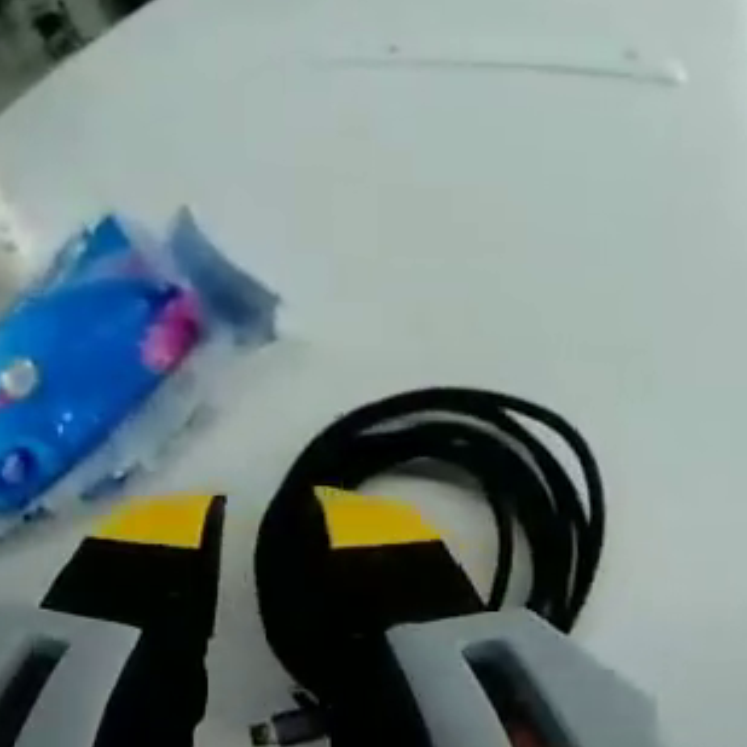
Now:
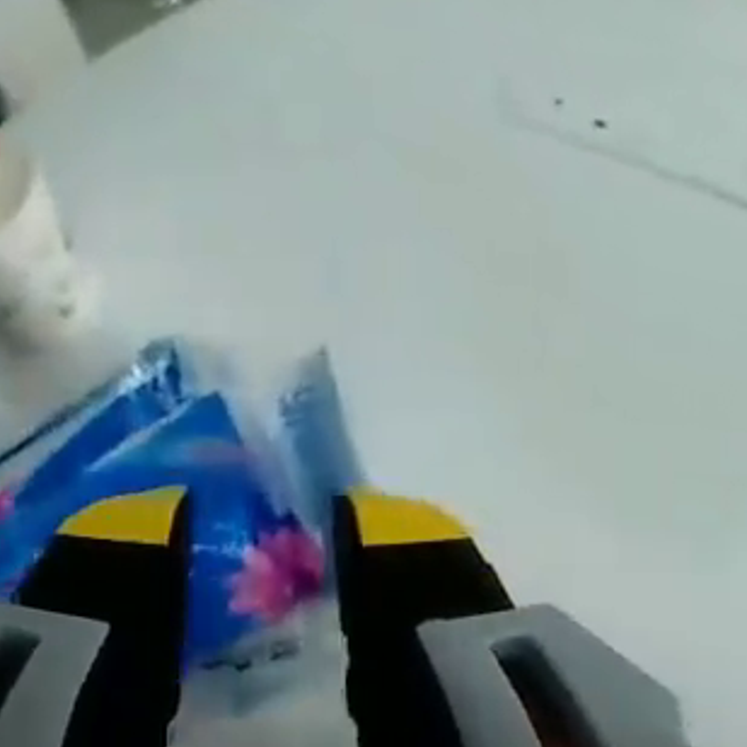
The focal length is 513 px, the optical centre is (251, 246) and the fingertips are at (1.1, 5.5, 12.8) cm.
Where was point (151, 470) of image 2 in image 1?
[77, 284]
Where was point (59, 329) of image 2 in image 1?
[5, 264]
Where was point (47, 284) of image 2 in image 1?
out of view
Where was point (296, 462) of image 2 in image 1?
[179, 260]
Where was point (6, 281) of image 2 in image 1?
out of view
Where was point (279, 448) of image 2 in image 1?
[166, 249]
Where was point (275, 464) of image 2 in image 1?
[164, 257]
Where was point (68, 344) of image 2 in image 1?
[13, 274]
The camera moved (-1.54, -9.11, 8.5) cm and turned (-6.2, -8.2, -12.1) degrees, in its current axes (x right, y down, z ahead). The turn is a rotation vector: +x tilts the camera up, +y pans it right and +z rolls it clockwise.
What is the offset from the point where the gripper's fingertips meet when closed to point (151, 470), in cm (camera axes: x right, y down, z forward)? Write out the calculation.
In image 1: (77, 284)
Lens distortion: noticeable, but triangulation still works here
Corrected for the turn = (77, 284) rotated by (6.2, 8.2, 12.1) degrees = (157, 200)
Disparity in y = 200 - 470 = -270 px
Pixels from centre = 200 - 246 = -46 px
Depth = (focal length * move down - pixels from centre * move ahead) / disparity = (513 * (-9.11) - (-46) * 8.5) / (-270) = (-4673.43 - (-391)) / (-270) = -4282.43 / (-270) = 15.9 cm
Right of the camera: about -3.4 cm
Down from the camera: about 7.5 cm
Offset = (right, down, depth) - fingertips = (-3.4, 7.5, 15.9) - (1.1, 5.5, 12.8) = (-4.5, 2.0, 3.1) cm
Would the fingertips close on that exact spot? no
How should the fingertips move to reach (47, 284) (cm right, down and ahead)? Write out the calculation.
In image 1: out of view, so can't triangulate
Depth by eye: about 21.7 cm
Right of the camera: about -9.2 cm
Down from the camera: about 1.7 cm
Offset = (right, down, depth) - fingertips = (-9.2, 1.7, 21.7) - (1.1, 5.5, 12.8) = (-10.3, -3.8, 8.9) cm
Would the fingertips close on that exact spot? no
